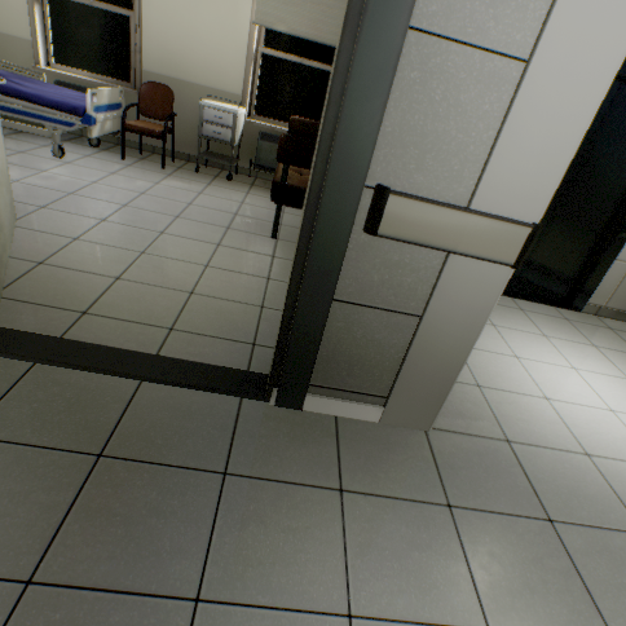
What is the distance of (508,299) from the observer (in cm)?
431

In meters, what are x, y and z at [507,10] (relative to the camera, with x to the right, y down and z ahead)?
(0.61, -0.93, 1.38)

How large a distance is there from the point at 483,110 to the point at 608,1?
1.39 feet

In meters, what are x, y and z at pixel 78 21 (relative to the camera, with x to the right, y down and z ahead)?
(-3.02, -3.71, 5.71)

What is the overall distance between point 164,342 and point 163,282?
0.75m

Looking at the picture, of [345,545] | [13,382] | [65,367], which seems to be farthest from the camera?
[65,367]

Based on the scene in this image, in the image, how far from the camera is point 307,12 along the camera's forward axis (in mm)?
5527

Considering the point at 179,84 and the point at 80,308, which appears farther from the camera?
the point at 179,84

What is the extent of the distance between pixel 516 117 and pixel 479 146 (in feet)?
0.46

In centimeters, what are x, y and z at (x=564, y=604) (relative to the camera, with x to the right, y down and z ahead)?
(96, 112, 148)

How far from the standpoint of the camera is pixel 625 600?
155 centimetres

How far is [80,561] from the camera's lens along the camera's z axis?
1259 mm

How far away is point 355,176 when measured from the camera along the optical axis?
5.18 ft

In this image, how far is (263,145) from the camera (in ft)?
20.2

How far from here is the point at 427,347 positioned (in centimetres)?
194

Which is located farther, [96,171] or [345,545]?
[96,171]

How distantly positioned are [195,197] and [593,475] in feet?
14.9

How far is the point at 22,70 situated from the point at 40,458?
20.9 ft

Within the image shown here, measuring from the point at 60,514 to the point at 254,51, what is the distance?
5991 mm

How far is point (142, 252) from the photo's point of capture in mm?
3332

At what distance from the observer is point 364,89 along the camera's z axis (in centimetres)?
145

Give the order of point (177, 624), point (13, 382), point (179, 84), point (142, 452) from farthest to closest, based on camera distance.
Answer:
point (179, 84), point (13, 382), point (142, 452), point (177, 624)

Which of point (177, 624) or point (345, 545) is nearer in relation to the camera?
point (177, 624)
